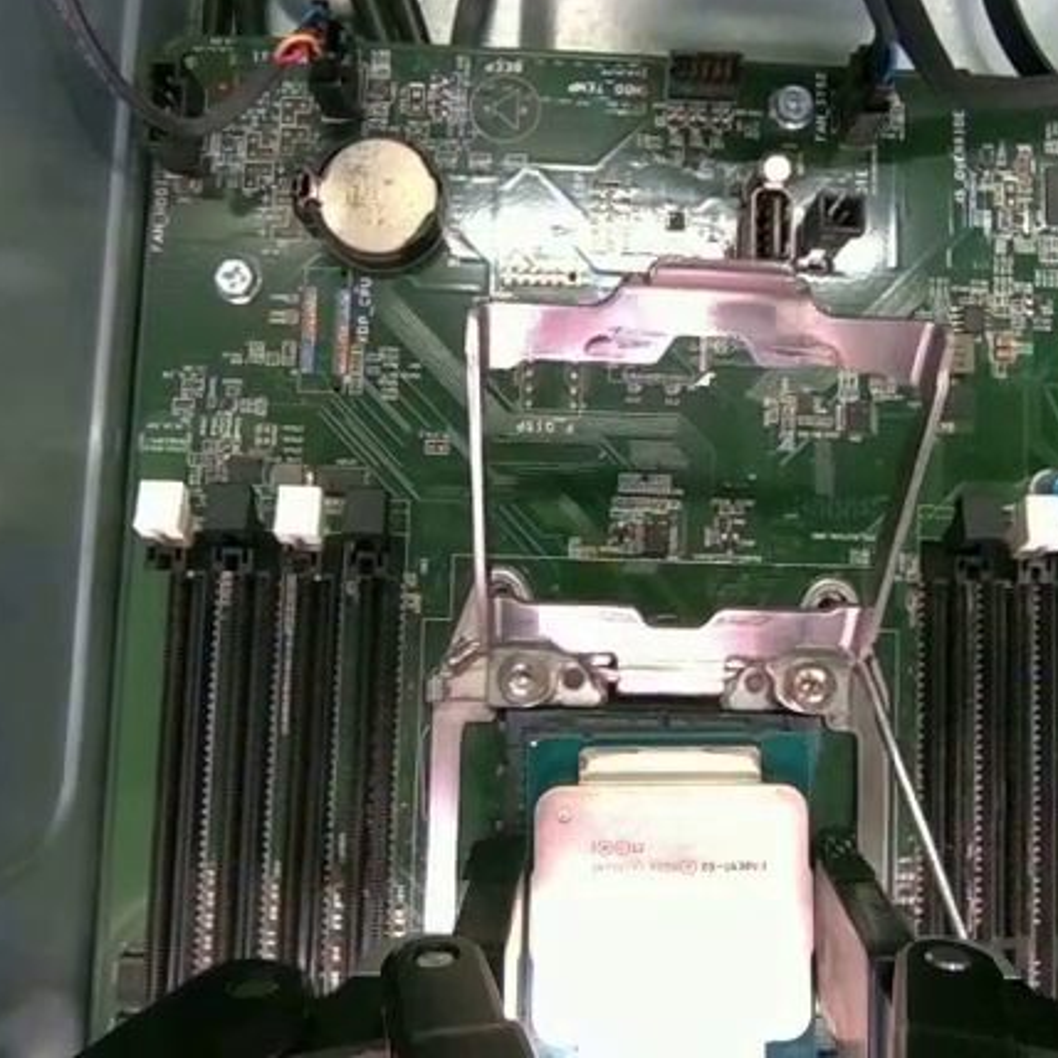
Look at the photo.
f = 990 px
Can you estimate how wide the coin battery actually is in mm? 22 mm
what depth is the coin battery at
[mm] 163 mm
